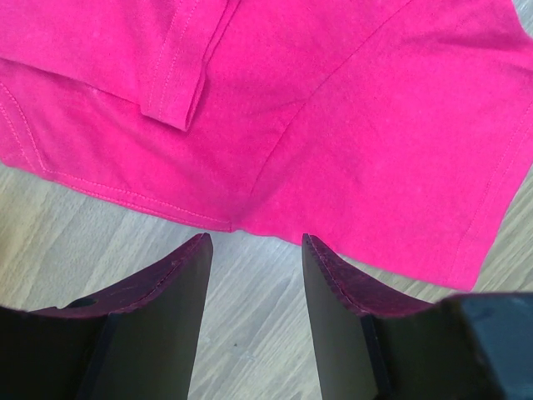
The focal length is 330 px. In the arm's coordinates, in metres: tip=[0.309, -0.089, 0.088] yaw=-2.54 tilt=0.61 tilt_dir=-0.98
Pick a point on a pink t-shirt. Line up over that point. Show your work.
Pink t-shirt: pixel (363, 125)
Going straight down, the gripper lands at: (258, 200)
Offset right in the picture ≈ 0.067 m
Offset up in the picture ≈ 0.048 m
Picture right, in the arm's axes = (cos(yaw), sin(yaw)) = (cos(-2.54), sin(-2.54)) = (-0.824, -0.566)
Picture up, in the arm's axes = (-sin(yaw), cos(yaw)) = (0.566, -0.824)
Move = offset right × picture right + offset up × picture up = 0.067 × (-0.824, -0.566) + 0.048 × (0.566, -0.824) = (-0.028, -0.077) m
New position = tip + move = (0.309, -0.089) + (-0.028, -0.077) = (0.281, -0.166) m
Distance to move = √((-0.028)² + (-0.077)²) = 0.082 m
Already lined up (within 0.02 m)? 0.082 ≥ 0.02, so no
